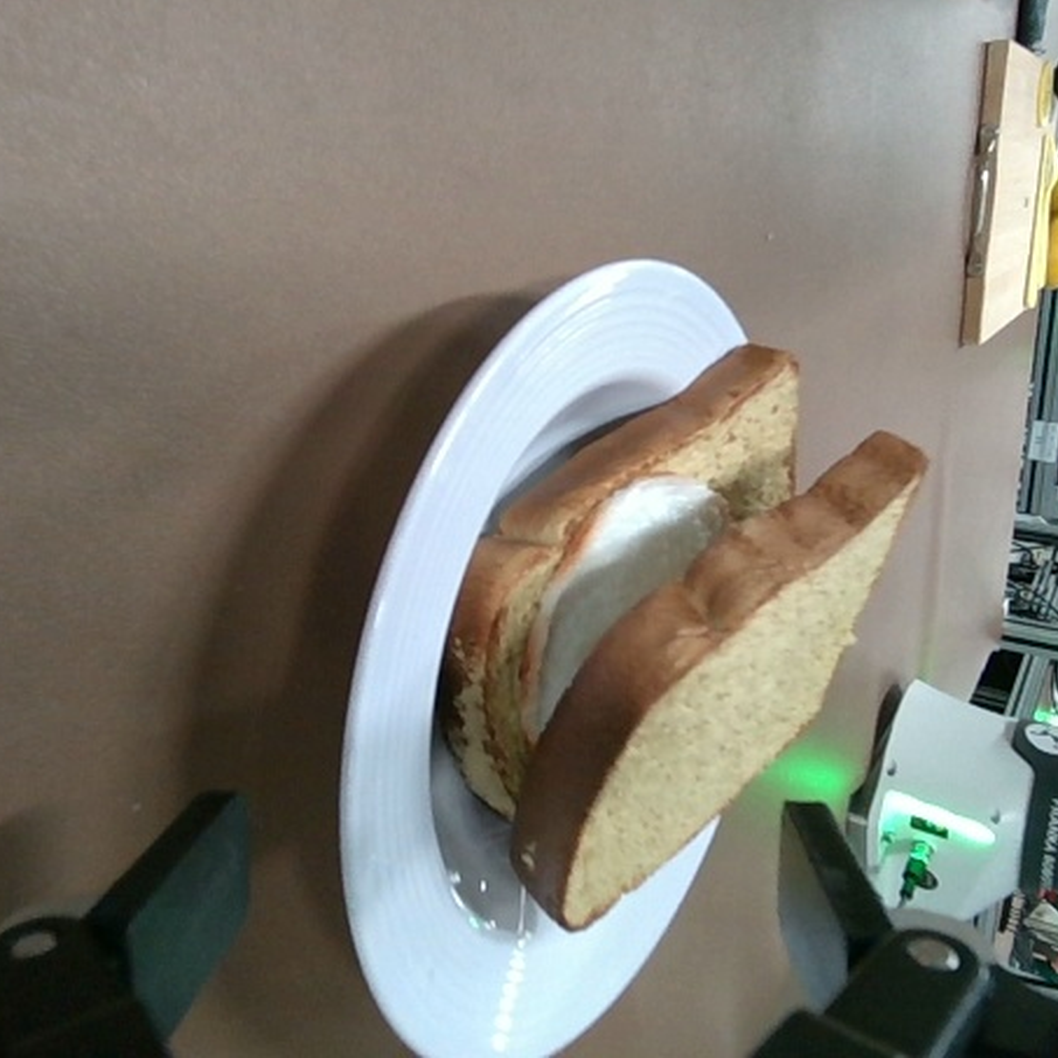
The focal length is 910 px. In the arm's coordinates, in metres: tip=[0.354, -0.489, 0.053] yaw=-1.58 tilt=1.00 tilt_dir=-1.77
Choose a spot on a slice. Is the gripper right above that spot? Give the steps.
Slice: pixel (692, 694)
Where the gripper would land: (390, 799)
Gap right in the image ≈ 0.054 m
Gap up in the image ≈ 0.010 m
Image right, in the arm's axes = (cos(yaw), sin(yaw)) = (cos(-1.58), sin(-1.58)) = (-0.009, -1.000)
Image up, in the arm's axes = (-sin(yaw), cos(yaw)) = (1.000, -0.009)
Move = gap right · image right + gap up · image up = 0.054 · (-0.009, -1.000) + 0.010 · (1.000, -0.009) = (0.010, -0.054) m
Target = tip + move = (0.354, -0.489) + (0.010, -0.054) = (0.364, -0.543) m
Length of the move = √(0.010² + (-0.054)²) = 0.055 m
Lined up (within 0.02 m)? 0.055 ≥ 0.02, so no
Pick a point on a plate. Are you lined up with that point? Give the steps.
Plate: pixel (468, 970)
Where the gripper would land: (390, 799)
Gap right in the image ≈ 0.024 m
Gap up in the image ≈ -0.061 m
Image right, in the arm's axes = (cos(yaw), sin(yaw)) = (cos(-1.58), sin(-1.58)) = (-0.009, -1.000)
Image up, in the arm's axes = (-sin(yaw), cos(yaw)) = (1.000, -0.009)
Move = gap right · image right + gap up · image up = 0.024 · (-0.009, -1.000) + (-0.061) · (1.000, -0.009) = (-0.061, -0.023) m
Target = tip + move = (0.354, -0.489) + (-0.061, -0.023) = (0.293, -0.512) m
Length of the move = √((-0.061)² + (-0.023)²) = 0.065 m
Lined up (within 0.02 m)? 0.065 ≥ 0.02, so no
